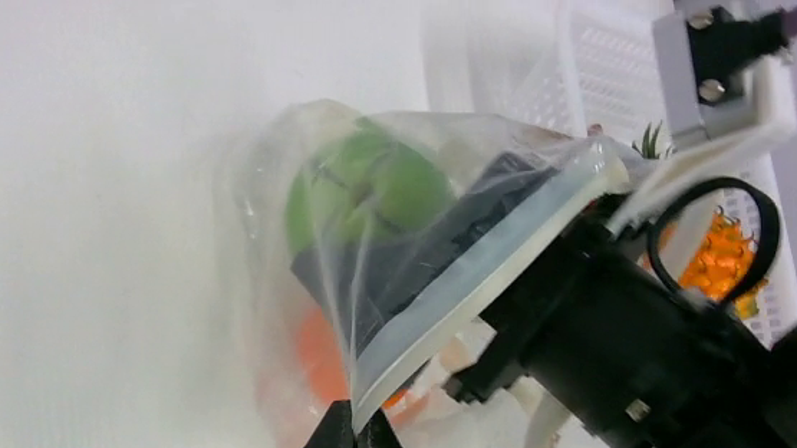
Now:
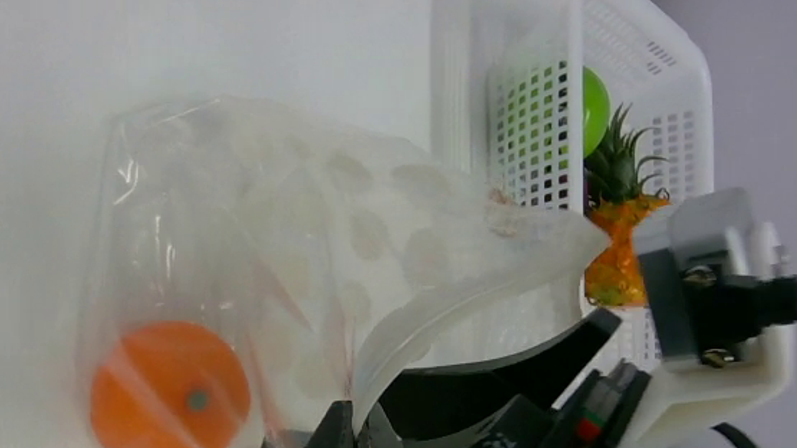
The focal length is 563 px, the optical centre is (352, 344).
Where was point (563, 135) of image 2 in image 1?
hidden
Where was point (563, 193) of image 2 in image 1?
hidden
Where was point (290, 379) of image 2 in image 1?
out of view
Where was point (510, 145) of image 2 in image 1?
hidden
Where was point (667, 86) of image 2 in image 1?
hidden
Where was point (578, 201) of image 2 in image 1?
hidden
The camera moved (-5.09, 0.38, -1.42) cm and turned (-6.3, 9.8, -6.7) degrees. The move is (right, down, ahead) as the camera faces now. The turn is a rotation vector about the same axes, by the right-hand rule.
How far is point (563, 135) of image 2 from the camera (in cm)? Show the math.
In image 1: hidden, so can't triangulate
Depth by eye ≈ 39.9 cm
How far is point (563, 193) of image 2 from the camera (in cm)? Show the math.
In image 1: hidden, so can't triangulate
Depth by eye ≈ 40.2 cm
